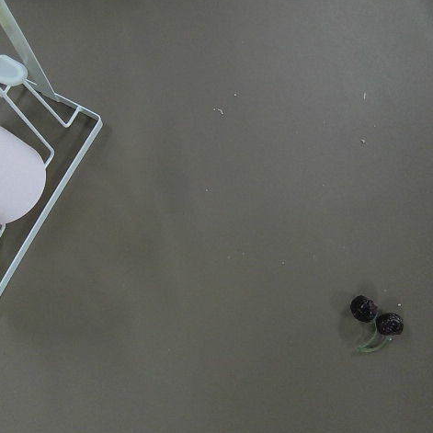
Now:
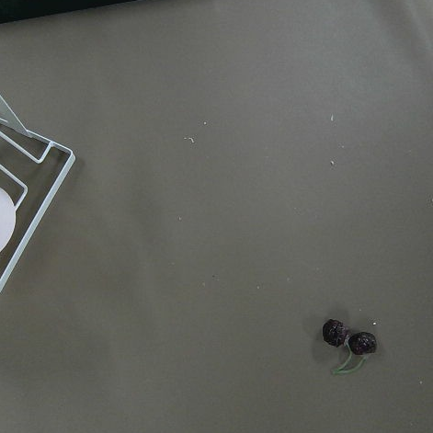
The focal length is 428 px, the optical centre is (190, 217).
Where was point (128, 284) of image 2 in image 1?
[152, 253]
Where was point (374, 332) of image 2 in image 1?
[402, 314]
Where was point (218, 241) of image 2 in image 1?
[245, 214]
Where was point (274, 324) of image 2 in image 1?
[298, 300]
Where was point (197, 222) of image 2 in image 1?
[224, 194]
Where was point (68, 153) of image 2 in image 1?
[96, 118]
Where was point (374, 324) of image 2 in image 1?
[401, 306]
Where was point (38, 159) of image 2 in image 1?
[65, 123]
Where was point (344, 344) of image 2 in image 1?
[372, 322]
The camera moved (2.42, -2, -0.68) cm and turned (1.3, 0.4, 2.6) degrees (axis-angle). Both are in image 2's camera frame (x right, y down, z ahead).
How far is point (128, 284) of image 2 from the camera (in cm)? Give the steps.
In image 1: (152, 253)
Lens distortion: small
Without the rotation = (152, 253) rotated by (-1.3, -0.4, -2.6) degrees = (151, 265)
Disparity in x = 151 - 128 = 23 px
Pixels from centre = 151 - 190 = -39 px
Depth = (focal length * move right - pixels from centre * move ahead) / disparity = (428 * 2.42 - (-39) * (-0.68)) / 23 = (1035.76 - 26.52) / 23 = 1009.24 / 23 = 43.9 cm
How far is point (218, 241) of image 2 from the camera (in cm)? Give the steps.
In image 1: (245, 214)
Lens distortion: small
Without the rotation = (245, 214) rotated by (-1.3, -0.4, -2.6) degrees = (242, 221)
Disparity in x = 242 - 218 = 24 px
Pixels from centre = 242 - 190 = 52 px
Depth = (focal length * move right - pixels from centre * move ahead) / disparity = (428 * 2.42 - 52 * (-0.68)) / 24 = (1035.76 - (-35.36)) / 24 = 1071.12 / 24 = 44.6 cm
